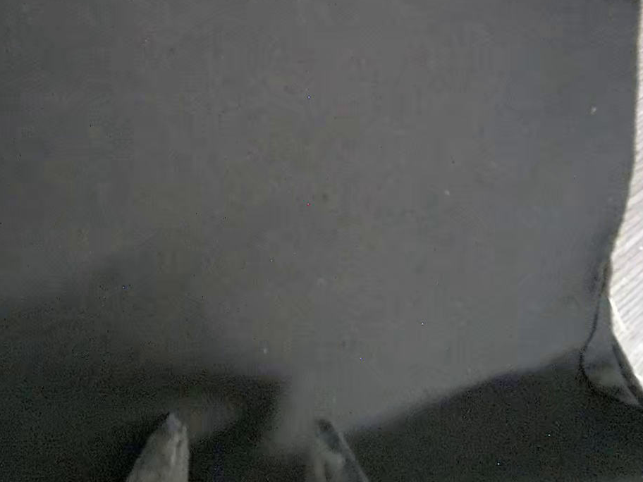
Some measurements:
Q1. Depth of pixel <267, 164> from the viewer in cm?
A1. 11.0

Q2. Depth of pixel <81, 72> from the viewer in cm?
A2. 8.9

Q3. Depth of pixel <90, 171> from the viewer in cm?
A3. 9.3

Q4. Depth of pixel <430, 24> from the viewer in cm?
A4. 13.1

Q5. Depth of pixel <358, 65> from the viewer in cm?
A5. 12.0

Q6. Depth of pixel <480, 192> from the viewer in cm?
A6. 14.9

Q7. How far is pixel <95, 130> from where the picture was taken in cm?
A7. 9.2

